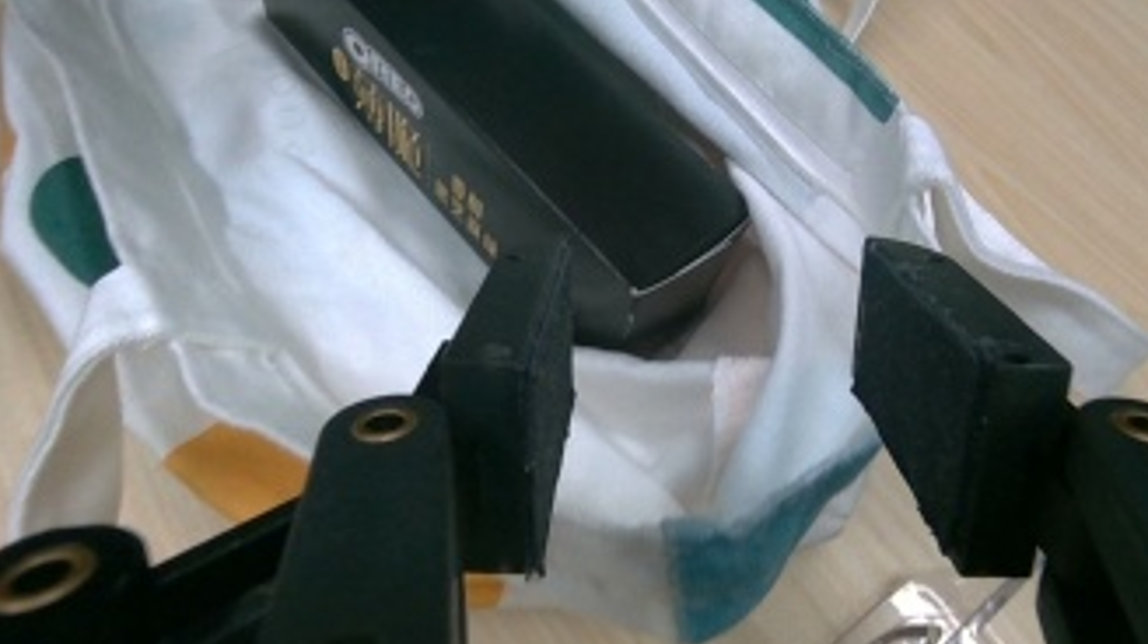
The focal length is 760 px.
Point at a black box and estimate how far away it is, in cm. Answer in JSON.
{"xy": [523, 127], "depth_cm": 20.7}
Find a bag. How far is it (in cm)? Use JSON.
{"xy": [250, 274], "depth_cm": 20.0}
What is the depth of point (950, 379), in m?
0.08
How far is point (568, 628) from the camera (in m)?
0.20
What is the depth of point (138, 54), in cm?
24.4
